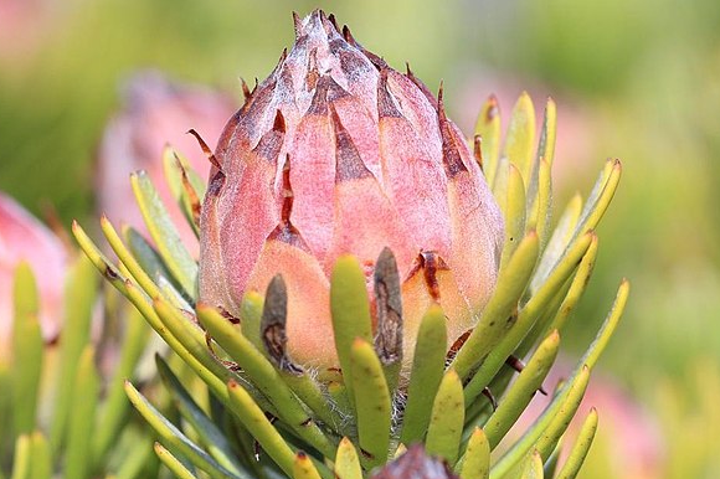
the green needle-like leaf located at (78, 434) observed depth ... 31.4 centimeters
gripper opening for the rosette of leaves located at (361, 405) ... 7.1 centimeters
closest between the rosette of leaves located at (361, 405) and the narrow green leaf located at (71, 344) ... the rosette of leaves
